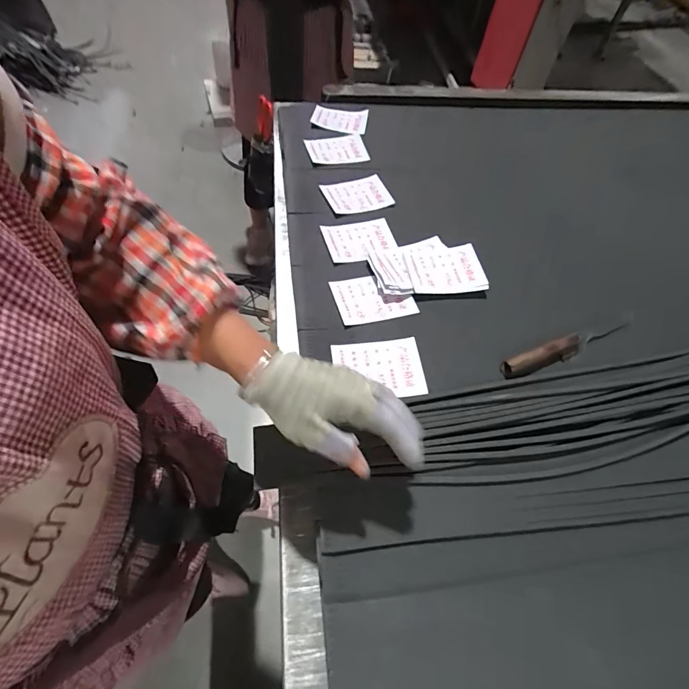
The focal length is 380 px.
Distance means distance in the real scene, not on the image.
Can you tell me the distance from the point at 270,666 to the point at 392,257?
3.386ft

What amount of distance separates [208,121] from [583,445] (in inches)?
85.19

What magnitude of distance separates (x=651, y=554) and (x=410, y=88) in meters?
0.754

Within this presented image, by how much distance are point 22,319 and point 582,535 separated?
0.478 m

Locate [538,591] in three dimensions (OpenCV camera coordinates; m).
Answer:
(0.175, 0.224, 0.348)

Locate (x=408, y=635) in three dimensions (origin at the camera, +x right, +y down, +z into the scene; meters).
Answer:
(0.054, 0.245, 0.324)

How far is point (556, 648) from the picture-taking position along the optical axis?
0.328 metres

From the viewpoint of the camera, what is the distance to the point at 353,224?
0.567m

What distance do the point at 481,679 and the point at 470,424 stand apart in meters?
0.214

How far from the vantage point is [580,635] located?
0.334 m

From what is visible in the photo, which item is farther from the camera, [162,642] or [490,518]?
[162,642]

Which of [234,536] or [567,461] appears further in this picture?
[234,536]

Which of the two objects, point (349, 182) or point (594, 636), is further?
point (349, 182)

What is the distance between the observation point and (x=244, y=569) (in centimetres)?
108.0

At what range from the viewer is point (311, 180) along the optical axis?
24.13 inches

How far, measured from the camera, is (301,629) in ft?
1.195

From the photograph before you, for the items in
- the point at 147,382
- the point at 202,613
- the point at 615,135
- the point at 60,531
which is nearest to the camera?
the point at 60,531

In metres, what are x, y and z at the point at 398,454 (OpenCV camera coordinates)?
(0.044, 0.089, 0.313)

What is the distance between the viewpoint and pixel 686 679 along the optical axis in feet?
1.049

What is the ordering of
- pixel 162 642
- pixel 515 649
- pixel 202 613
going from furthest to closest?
1. pixel 202 613
2. pixel 162 642
3. pixel 515 649

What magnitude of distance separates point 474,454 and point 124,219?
0.389 meters

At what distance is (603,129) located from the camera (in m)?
0.826

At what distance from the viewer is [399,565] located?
34.8cm
